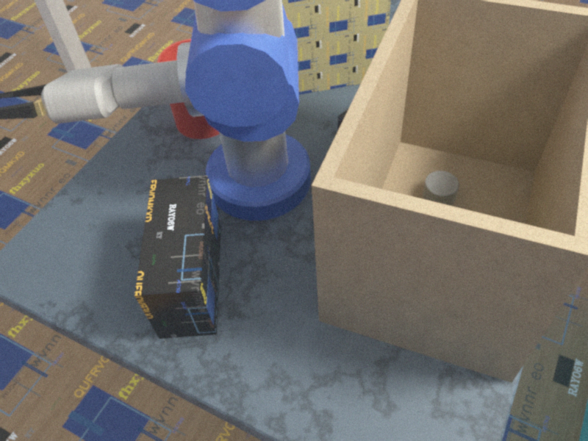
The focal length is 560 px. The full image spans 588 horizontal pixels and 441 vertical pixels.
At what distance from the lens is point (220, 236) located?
2.189 feet

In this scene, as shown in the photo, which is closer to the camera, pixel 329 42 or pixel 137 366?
pixel 137 366

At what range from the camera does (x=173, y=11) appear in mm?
2196

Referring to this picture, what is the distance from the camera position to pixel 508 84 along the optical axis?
2.039 feet

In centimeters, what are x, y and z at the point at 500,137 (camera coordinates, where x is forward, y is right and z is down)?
(68.1, 25.4, -10.1)

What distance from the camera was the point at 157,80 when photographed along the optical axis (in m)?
0.580

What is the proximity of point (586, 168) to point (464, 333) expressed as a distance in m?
0.178

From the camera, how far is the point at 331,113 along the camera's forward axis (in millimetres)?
797

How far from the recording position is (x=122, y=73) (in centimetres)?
58.5

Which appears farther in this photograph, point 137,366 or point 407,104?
point 407,104

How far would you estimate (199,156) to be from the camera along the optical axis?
76.0 centimetres

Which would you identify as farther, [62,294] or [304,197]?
[304,197]

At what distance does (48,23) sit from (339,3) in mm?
1393

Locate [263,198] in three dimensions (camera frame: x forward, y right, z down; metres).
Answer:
(0.660, -0.036, -0.026)

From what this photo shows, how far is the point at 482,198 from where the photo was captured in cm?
68.1

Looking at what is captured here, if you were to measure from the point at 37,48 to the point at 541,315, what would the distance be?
7.065 feet

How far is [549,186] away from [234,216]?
355 mm
